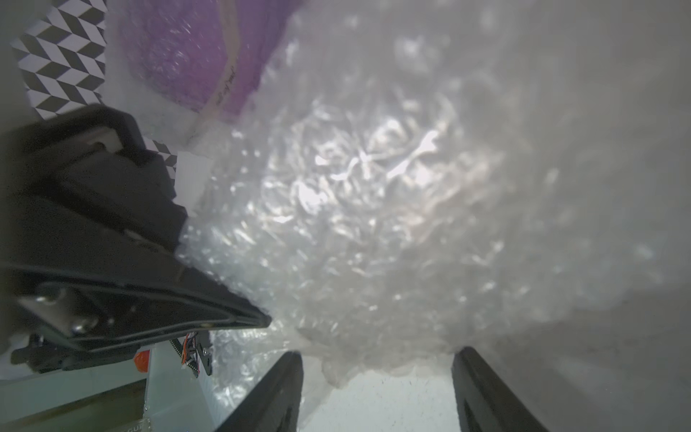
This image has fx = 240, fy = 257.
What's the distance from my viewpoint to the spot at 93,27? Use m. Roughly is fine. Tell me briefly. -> Somewhere near 0.41 metres.
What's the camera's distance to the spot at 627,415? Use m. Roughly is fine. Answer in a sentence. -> It's roughly 0.07 metres from the lens.
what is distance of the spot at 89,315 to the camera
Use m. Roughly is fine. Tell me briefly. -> Looks like 0.10 metres.
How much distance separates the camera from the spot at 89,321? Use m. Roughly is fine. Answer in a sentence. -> I'd say 0.10 metres.
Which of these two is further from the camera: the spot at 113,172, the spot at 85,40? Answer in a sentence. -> That's the spot at 85,40.
